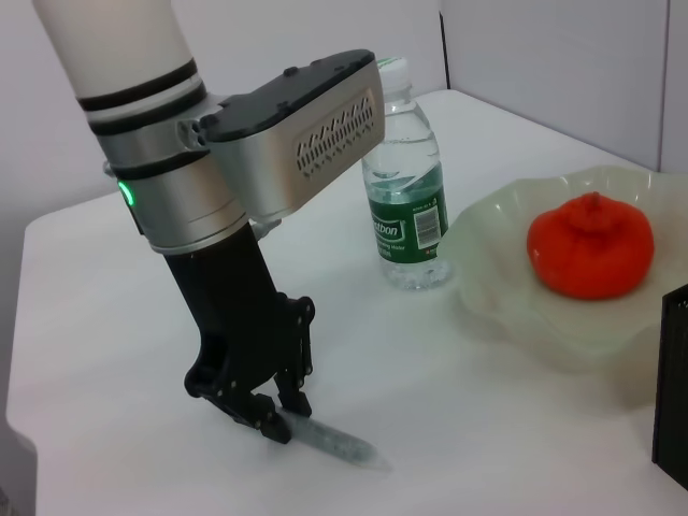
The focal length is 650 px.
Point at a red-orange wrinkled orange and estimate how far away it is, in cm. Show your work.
Location: (589, 245)
Opposite edges: (590, 192), (590, 299)
Apparent size = 299 − 192 = 107 px
Real size ≈ 7.5 cm
Depth = focal length × real size / apparent size = 650 × 7.5 / 107 = 45.6 cm
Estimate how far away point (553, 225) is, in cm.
47.3
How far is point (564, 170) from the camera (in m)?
0.664
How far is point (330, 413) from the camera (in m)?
0.429
